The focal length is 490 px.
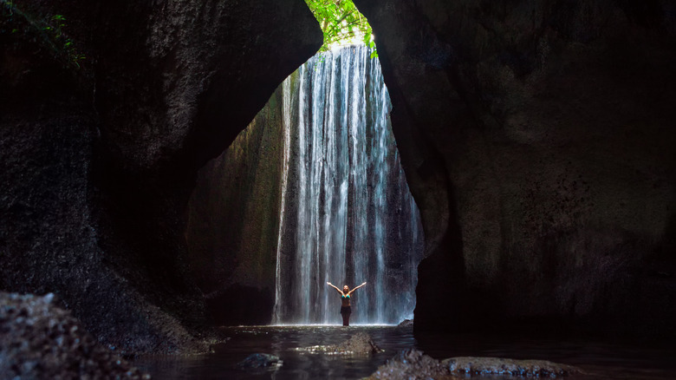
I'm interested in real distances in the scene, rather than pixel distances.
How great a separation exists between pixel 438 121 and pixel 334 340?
12.8 ft

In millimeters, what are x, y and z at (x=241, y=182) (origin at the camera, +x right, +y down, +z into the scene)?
(-2502, -191, 12641)

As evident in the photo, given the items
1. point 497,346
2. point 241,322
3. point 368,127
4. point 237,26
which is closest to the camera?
point 497,346

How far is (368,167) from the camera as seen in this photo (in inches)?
648

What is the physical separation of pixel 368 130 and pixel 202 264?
7913 mm

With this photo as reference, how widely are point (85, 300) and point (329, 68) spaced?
44.7ft

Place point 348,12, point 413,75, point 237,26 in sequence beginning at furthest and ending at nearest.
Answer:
point 348,12
point 413,75
point 237,26

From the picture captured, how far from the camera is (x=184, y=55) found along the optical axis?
6.32 metres

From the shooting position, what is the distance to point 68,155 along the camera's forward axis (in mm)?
4867

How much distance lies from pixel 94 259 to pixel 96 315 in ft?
1.71

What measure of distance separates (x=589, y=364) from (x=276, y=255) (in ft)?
35.4

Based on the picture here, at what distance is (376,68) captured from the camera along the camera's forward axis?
1686 cm

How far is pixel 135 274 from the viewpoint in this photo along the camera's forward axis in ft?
16.5

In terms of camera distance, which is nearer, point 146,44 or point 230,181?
point 146,44

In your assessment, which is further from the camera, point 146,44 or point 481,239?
point 481,239

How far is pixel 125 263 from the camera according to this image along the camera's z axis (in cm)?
498

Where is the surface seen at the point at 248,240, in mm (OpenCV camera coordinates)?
(-2316, 1309, 12602)

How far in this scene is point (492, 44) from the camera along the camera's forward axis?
7.48 meters

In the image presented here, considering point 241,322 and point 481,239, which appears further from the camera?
point 241,322

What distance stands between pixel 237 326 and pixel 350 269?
5245 mm

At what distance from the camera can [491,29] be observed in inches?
292

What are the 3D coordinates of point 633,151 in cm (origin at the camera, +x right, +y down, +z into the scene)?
(414, -54, 684)

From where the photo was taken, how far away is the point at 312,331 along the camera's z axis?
29.6 ft
